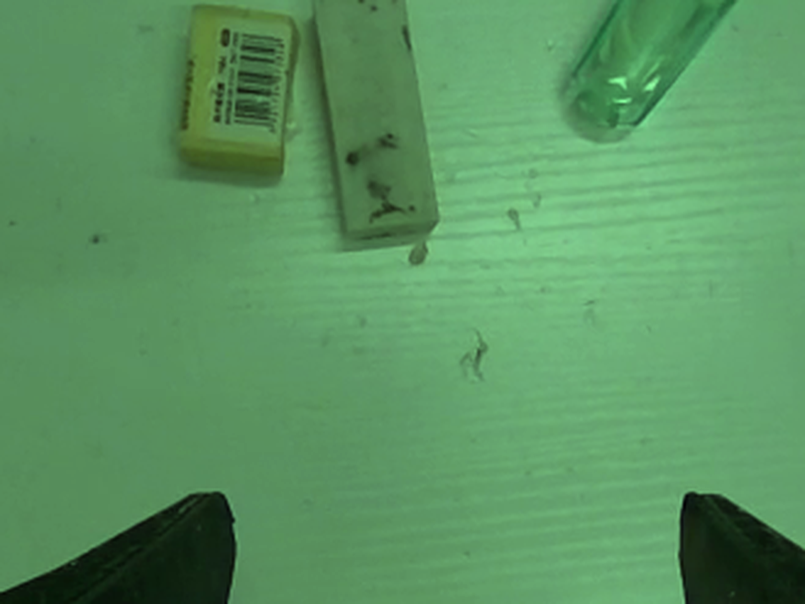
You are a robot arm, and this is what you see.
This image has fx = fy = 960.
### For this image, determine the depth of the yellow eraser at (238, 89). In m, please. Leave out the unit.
0.203

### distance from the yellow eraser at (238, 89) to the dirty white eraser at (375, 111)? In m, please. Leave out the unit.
0.029

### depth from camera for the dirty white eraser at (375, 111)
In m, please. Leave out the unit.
0.210

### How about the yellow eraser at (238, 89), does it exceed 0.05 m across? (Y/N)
N

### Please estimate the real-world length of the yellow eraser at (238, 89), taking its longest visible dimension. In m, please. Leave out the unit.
0.034

